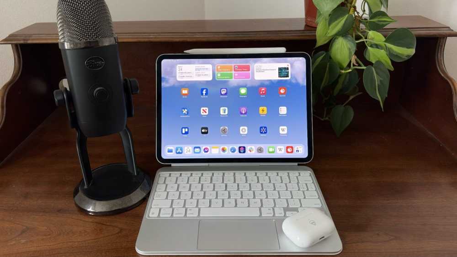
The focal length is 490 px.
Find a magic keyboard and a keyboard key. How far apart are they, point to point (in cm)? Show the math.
Magic keyboard: pixel (232, 194), depth ≈ 72.6 cm
Keyboard key: pixel (229, 212), depth ≈ 69.1 cm
Offset in the image plane ≈ 2.0 cm
Depth offset = 72.6 - 69.1 = 3.5 cm
Straight-line distance = √(offset in the image plane² + depth offset²) = √(2.0² + 3.5²) = 4.0 cm
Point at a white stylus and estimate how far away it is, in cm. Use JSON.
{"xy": [237, 50], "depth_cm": 80.5}
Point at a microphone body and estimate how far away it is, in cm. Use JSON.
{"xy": [96, 89], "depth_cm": 65.3}
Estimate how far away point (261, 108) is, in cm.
80.1
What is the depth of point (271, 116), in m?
0.80
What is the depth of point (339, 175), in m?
0.78
